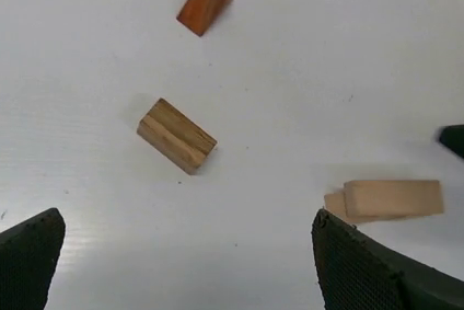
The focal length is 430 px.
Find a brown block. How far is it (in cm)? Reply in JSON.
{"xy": [166, 129], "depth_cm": 34.6}
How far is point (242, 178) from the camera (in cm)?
38.3
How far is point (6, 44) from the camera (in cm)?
35.8
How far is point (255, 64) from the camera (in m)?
0.41
